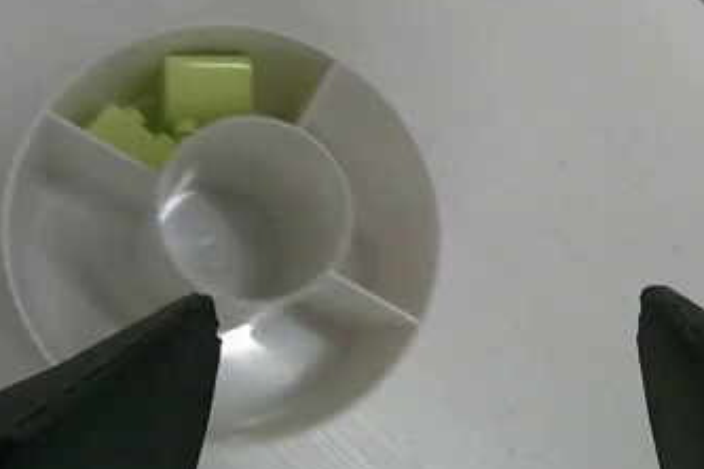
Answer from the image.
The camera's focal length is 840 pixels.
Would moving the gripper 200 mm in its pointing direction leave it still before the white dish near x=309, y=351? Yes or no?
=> no
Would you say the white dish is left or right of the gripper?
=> left
